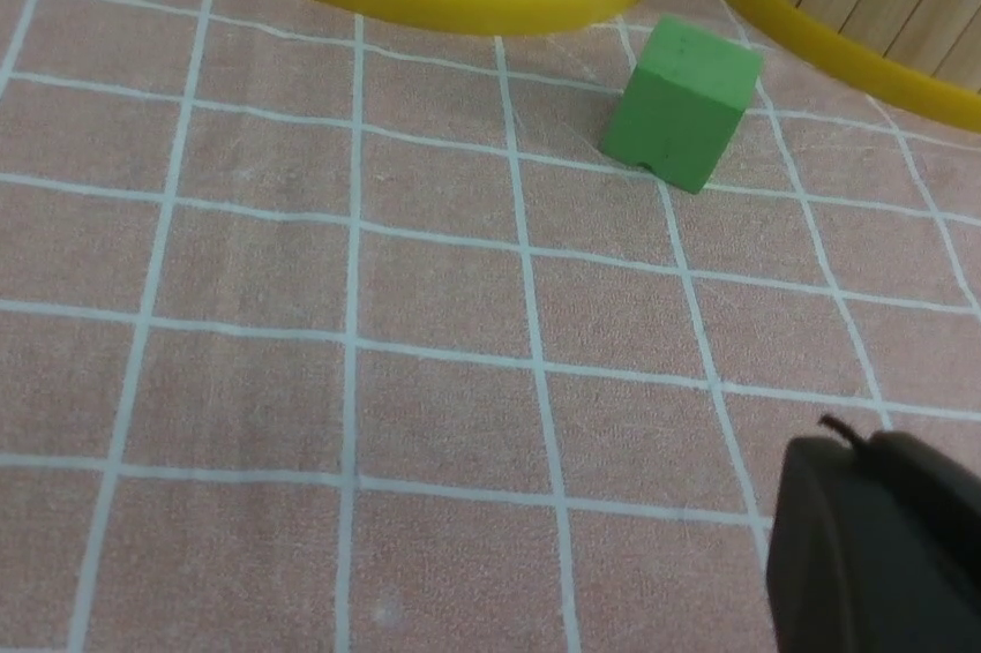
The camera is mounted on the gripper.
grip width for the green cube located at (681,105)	1.3 inches.
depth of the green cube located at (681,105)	12.1 inches.
